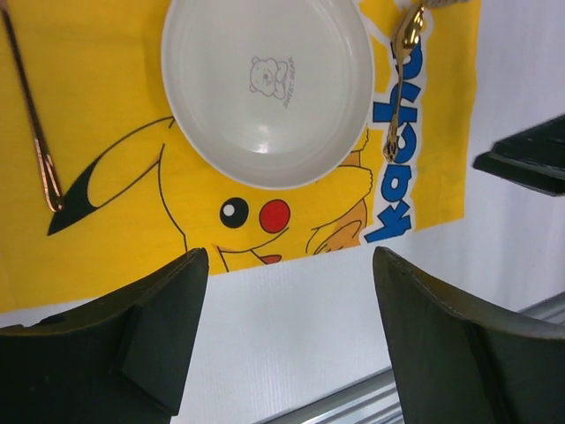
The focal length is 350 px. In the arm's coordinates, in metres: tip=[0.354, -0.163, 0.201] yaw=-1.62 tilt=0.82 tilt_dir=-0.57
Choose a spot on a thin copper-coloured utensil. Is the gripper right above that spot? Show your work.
Thin copper-coloured utensil: at (35, 132)
Going straight down, the gripper lands at: (196, 202)
Offset right in the picture ≈ -0.113 m
Offset up in the picture ≈ 0.059 m
Picture right, in the arm's axes = (cos(yaw), sin(yaw)) = (cos(-1.62), sin(-1.62)) = (-0.049, -0.999)
Picture up, in the arm's axes = (-sin(yaw), cos(yaw)) = (0.999, -0.049)
Move = offset right × picture right + offset up × picture up = -0.113 × (-0.049, -0.999) + 0.059 × (0.999, -0.049) = (0.064, 0.110) m
Target = tip + move = (0.354, -0.163) + (0.064, 0.110) = (0.418, -0.053) m
Length of the move = √(0.064² + 0.110²) = 0.127 m
Lined up (within 0.02 m)? 0.127 ≥ 0.02, so no
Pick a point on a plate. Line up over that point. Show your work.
Plate: at (265, 88)
Going straight down, the gripper lands at: (196, 202)
Offset right in the picture ≈ 0.065 m
Offset up in the picture ≈ 0.099 m
Picture right, in the arm's axes = (cos(yaw), sin(yaw)) = (cos(-1.62), sin(-1.62)) = (-0.049, -0.999)
Picture up, in the arm's axes = (-sin(yaw), cos(yaw)) = (0.999, -0.049)
Move = offset right × picture right + offset up × picture up = 0.065 × (-0.049, -0.999) + 0.099 × (0.999, -0.049) = (0.096, -0.070) m
Target = tip + move = (0.354, -0.163) + (0.096, -0.070) = (0.450, -0.233) m
Length of the move = √(0.096² + (-0.070)²) = 0.119 m
Lined up before moving (within 0.02 m)? 0.119 ≥ 0.02, so no
